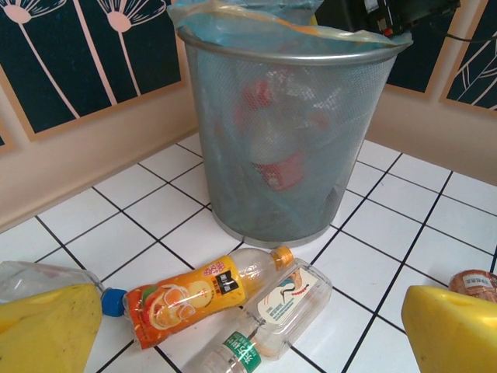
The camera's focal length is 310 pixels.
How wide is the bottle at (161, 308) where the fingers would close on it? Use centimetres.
5.3 cm.
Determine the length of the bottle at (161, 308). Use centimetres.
20.2 cm.
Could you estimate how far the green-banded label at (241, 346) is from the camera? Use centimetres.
30.2 cm.
